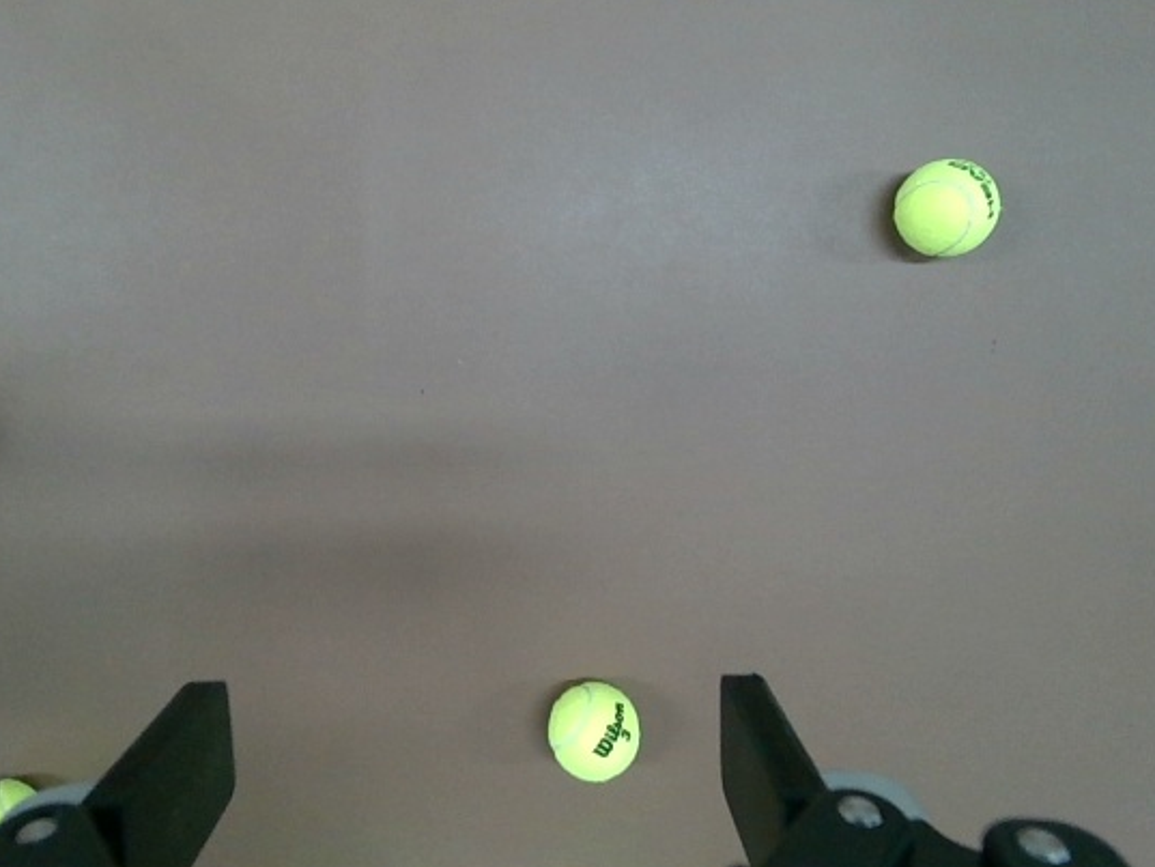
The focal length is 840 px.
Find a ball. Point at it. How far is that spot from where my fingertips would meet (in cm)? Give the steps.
Where the fingertips would meet: pixel (477, 689), depth ≈ 16.4 cm
Ball: pixel (949, 199), depth ≈ 55.7 cm
Ahead = object depth − fingertip depth = 55.7 − 16.4 = 39.3 cm
Right of the fingertips ≈ 29.2 cm
Down from the fingertips ≈ -18.6 cm
Straight-line distance = √(ahead² + right² + down²) = √(39.3² + 29.2² + (-18.6)²) = 52.4 cm
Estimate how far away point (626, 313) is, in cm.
62.2
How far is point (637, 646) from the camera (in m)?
0.651
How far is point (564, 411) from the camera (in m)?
0.630
